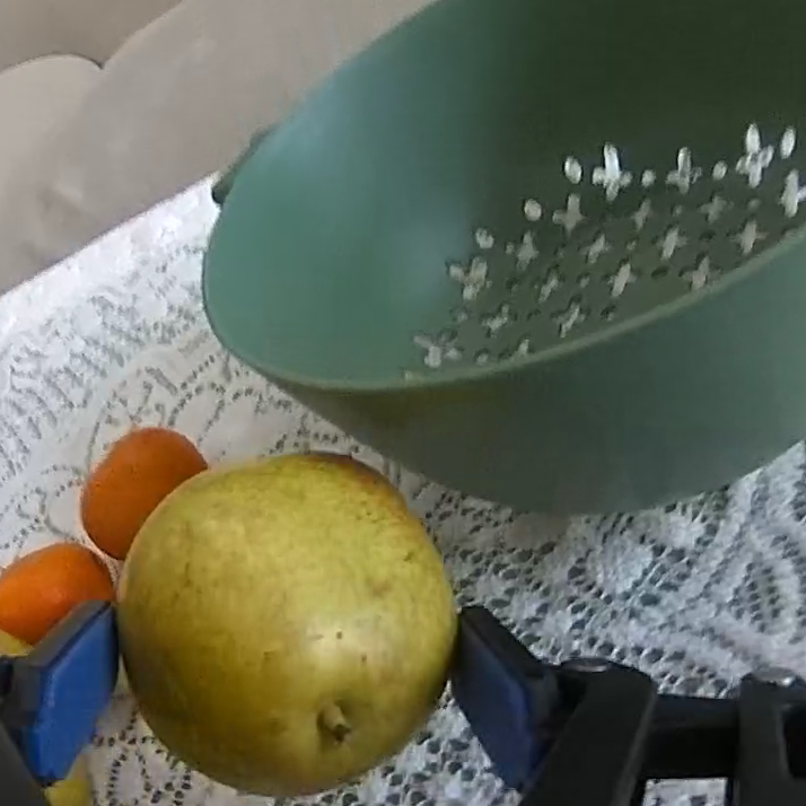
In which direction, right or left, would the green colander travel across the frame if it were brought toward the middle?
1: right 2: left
2

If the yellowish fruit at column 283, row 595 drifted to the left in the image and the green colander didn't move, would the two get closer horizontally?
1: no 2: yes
1

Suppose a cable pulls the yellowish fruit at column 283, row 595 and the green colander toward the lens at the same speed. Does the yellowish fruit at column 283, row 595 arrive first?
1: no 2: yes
2

